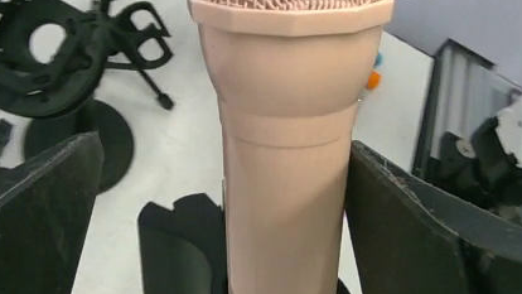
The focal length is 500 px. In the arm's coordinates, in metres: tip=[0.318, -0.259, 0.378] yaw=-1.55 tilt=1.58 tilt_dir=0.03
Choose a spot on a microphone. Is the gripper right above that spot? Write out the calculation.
Microphone: pixel (291, 0)
Spot straight below the gripper: (217, 148)
Offset right in the picture ≈ -0.002 m
Offset up in the picture ≈ -0.002 m
Picture right, in the arm's axes = (cos(yaw), sin(yaw)) = (cos(-1.55), sin(-1.55)) = (0.021, -1.000)
Picture up, in the arm's axes = (-sin(yaw), cos(yaw)) = (1.000, 0.021)
Move = offset right * picture right + offset up * picture up = -0.002 * (0.021, -1.000) + (-0.002) * (1.000, 0.021) = (-0.002, 0.002) m
Target = tip + move = (0.318, -0.259) + (-0.002, 0.002) = (0.316, -0.257) m
Distance to move = sqrt((-0.002)^2 + 0.002^2) = 0.003 m
Lined up (within 0.02 m)? 0.003 < 0.02, so yes
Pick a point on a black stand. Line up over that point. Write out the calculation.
Black stand: pixel (182, 240)
Spot straight below the gripper: (217, 148)
Offset right in the picture ≈ 0.004 m
Offset up in the picture ≈ -0.002 m
Picture right, in the arm's axes = (cos(yaw), sin(yaw)) = (cos(-1.55), sin(-1.55)) = (0.021, -1.000)
Picture up, in the arm's axes = (-sin(yaw), cos(yaw)) = (1.000, 0.021)
Move = offset right * picture right + offset up * picture up = 0.004 * (0.021, -1.000) + (-0.002) * (1.000, 0.021) = (-0.002, -0.004) m
Target = tip + move = (0.318, -0.259) + (-0.002, -0.004) = (0.316, -0.263) m
Distance to move = sqrt((-0.002)^2 + (-0.004)^2) = 0.004 m
Lined up already (within 0.02 m)? 0.004 < 0.02, so yes
